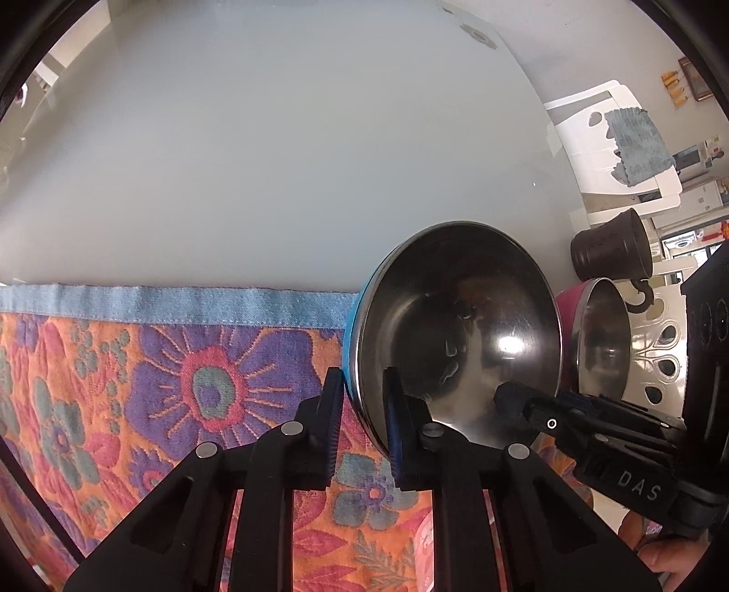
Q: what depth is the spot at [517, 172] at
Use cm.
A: around 23.7 centimetres
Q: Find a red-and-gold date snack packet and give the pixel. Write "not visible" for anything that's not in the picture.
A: not visible
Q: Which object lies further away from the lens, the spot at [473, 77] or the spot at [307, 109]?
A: the spot at [473, 77]
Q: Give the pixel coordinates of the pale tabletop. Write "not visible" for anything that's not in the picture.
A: [273, 136]
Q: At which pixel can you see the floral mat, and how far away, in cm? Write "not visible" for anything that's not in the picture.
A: [159, 387], 12.0 centimetres
